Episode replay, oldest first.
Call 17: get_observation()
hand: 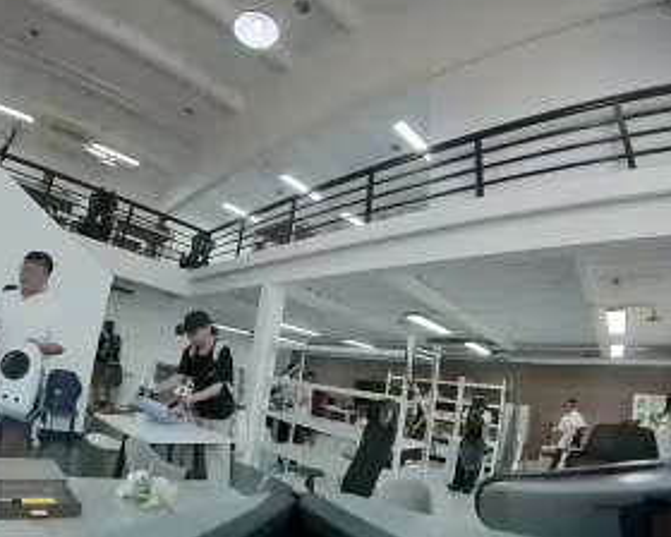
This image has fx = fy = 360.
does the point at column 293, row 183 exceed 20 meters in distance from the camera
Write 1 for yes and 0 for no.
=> 0
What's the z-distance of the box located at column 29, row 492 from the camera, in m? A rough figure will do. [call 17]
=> 0.7 meters
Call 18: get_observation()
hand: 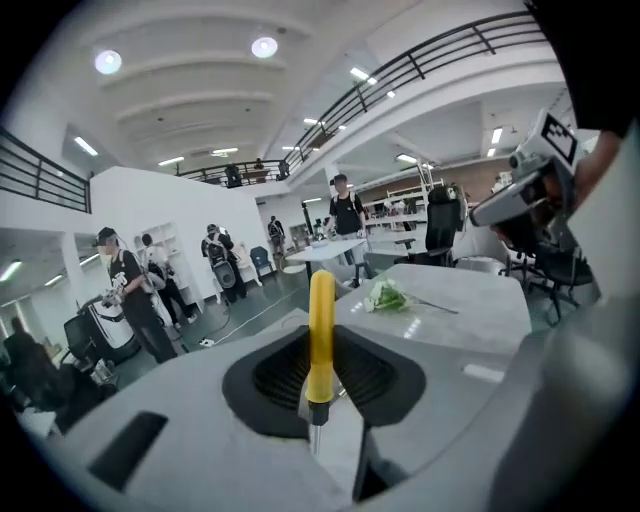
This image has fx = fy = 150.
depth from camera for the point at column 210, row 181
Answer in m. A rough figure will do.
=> 4.2 meters
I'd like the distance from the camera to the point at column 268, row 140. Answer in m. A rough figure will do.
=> 5.9 meters
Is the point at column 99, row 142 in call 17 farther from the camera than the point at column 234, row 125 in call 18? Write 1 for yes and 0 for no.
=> 1
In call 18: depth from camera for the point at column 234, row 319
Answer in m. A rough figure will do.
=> 2.1 meters
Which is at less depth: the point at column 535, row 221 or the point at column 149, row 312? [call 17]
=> the point at column 535, row 221
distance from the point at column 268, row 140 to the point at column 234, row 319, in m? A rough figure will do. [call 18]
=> 7.4 meters
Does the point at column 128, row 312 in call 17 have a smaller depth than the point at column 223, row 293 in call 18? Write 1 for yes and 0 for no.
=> 0
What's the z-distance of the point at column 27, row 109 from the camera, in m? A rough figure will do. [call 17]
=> 6.1 meters
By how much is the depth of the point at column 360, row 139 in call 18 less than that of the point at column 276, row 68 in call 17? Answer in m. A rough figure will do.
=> 3.7 meters
